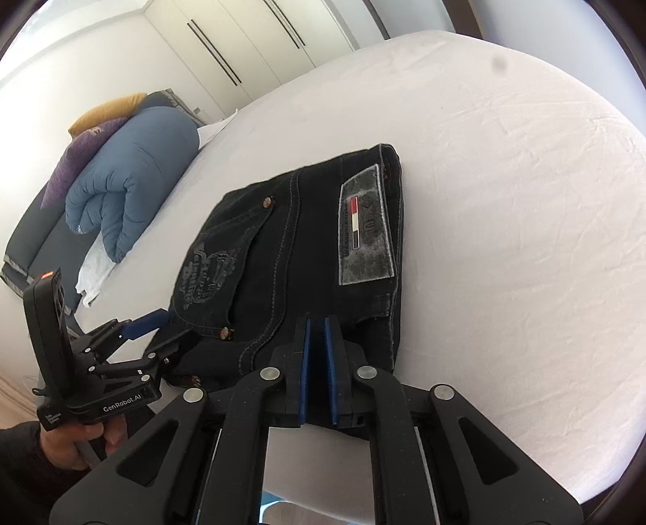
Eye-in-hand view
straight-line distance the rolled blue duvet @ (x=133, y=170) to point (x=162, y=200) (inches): 7.1
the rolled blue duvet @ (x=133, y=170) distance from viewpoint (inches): 28.4
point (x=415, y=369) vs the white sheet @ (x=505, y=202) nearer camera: point (x=415, y=369)
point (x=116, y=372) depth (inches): 5.5
